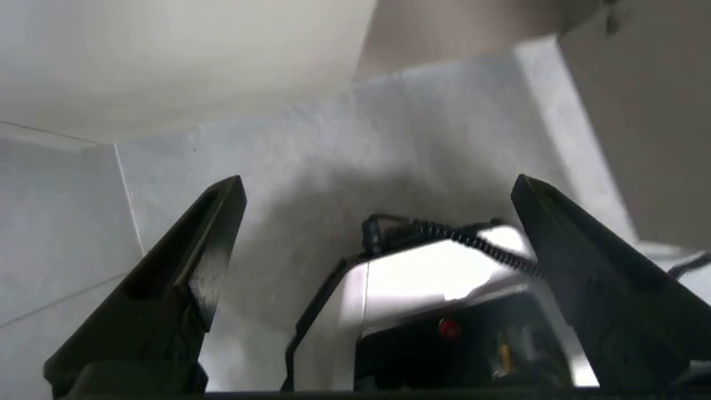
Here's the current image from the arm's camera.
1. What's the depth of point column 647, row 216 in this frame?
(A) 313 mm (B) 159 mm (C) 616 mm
C
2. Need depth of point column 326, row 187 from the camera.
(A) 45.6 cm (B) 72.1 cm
B
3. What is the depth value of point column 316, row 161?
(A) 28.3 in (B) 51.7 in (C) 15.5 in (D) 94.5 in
A
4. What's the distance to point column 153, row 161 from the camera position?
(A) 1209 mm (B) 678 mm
B
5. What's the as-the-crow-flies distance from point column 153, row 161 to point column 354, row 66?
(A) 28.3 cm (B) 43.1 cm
B
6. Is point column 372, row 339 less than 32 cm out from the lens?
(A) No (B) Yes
A
